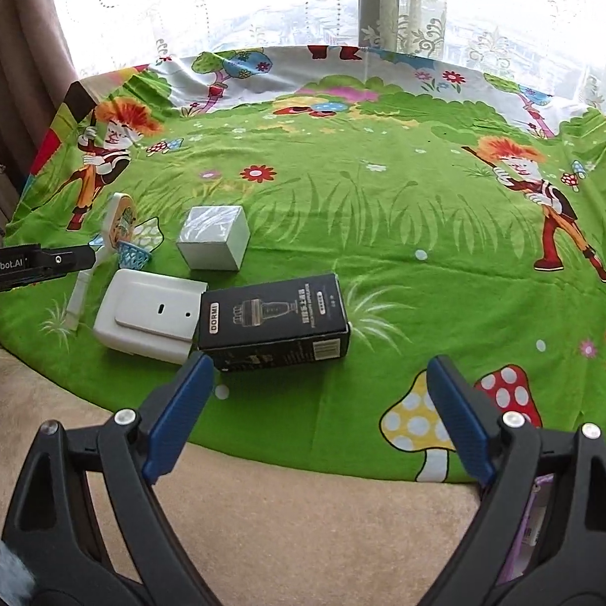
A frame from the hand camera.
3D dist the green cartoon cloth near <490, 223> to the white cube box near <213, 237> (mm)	246
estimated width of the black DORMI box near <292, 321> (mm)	51
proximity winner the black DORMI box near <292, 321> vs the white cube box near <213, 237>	black DORMI box
